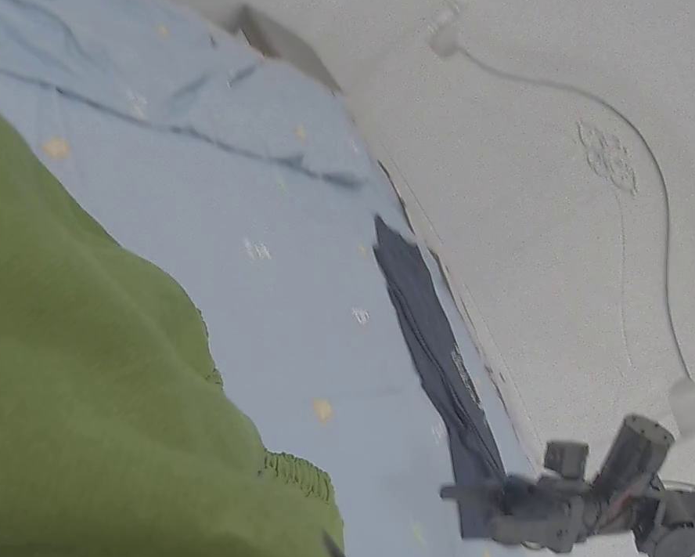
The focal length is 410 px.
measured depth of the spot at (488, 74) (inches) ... 46.4
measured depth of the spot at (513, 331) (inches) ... 43.3
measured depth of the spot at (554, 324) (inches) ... 40.9
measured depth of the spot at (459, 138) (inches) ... 48.2
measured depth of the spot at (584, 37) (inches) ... 40.1
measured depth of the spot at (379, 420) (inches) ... 23.5
